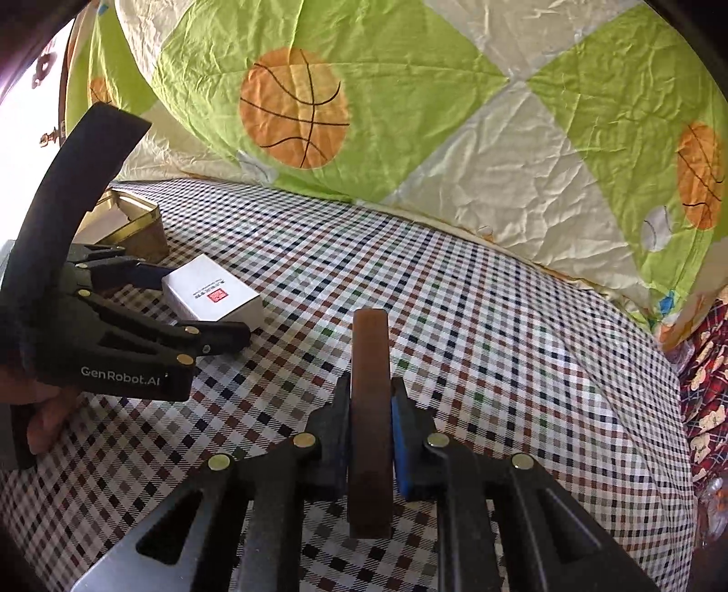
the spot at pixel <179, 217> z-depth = 11.0 inches
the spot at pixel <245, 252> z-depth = 9.4 inches
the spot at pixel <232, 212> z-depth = 11.7 inches
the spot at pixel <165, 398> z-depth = 3.3 inches
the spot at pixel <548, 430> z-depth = 5.8 inches
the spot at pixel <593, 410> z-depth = 6.3 inches
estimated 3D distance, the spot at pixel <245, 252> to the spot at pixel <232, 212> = 4.0 inches
